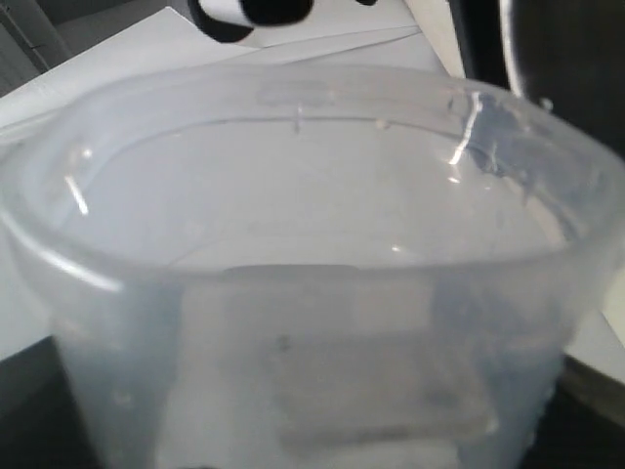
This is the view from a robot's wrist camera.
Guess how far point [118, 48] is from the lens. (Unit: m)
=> 1.085m
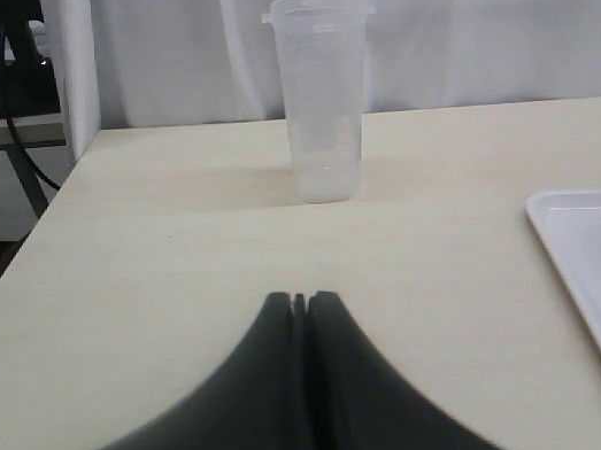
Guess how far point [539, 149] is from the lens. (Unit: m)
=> 0.573m
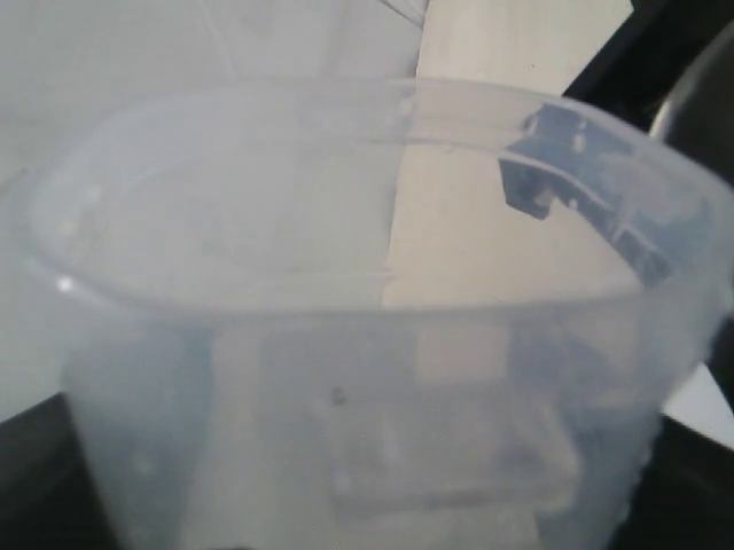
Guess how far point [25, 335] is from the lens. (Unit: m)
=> 0.383m
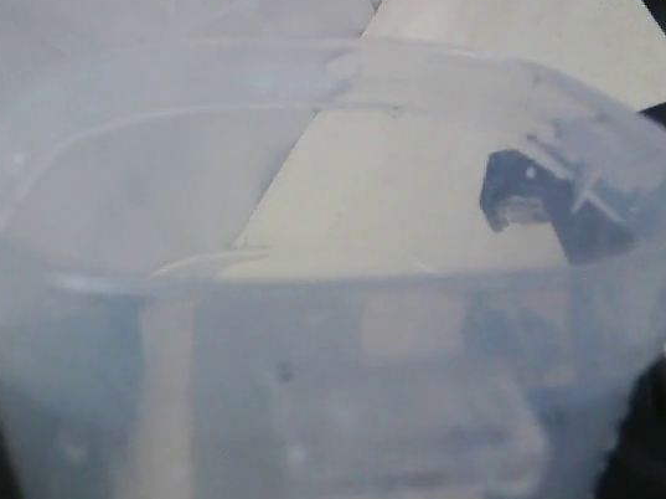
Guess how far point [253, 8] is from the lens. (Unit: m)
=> 0.685m
